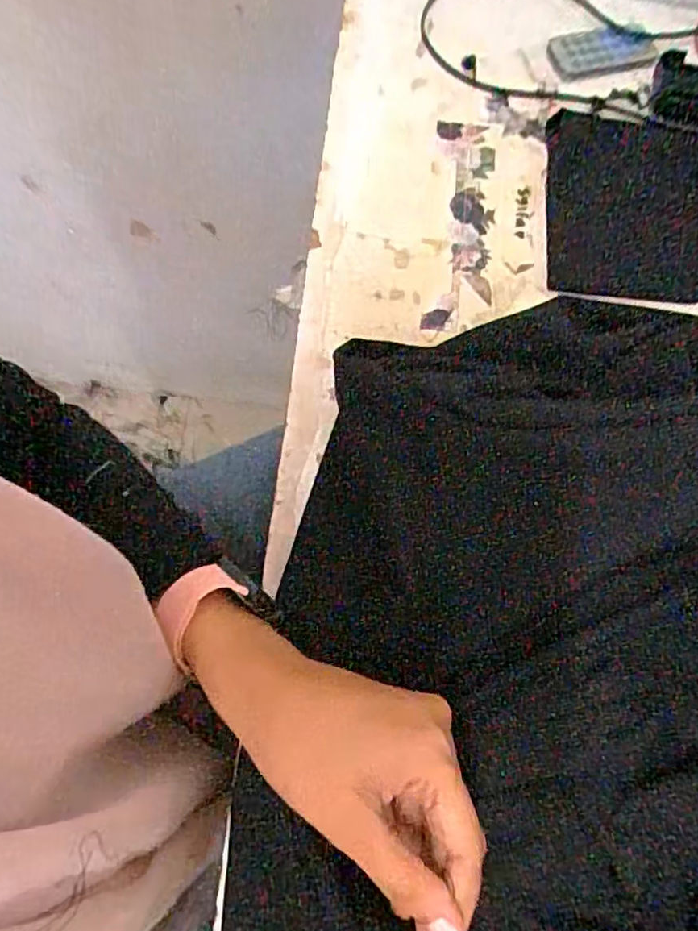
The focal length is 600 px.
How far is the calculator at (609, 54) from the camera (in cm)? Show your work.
Edges: (550, 64), (654, 43)
Actual size ≈ 8.0 cm
Size in pixels = sqrt((654 - 550)^2 + (64 - 43)^2) = 106 px
Depth = focal length * actual size / size in pixels = 600 * 8.0 / 106 = 45.3 cm
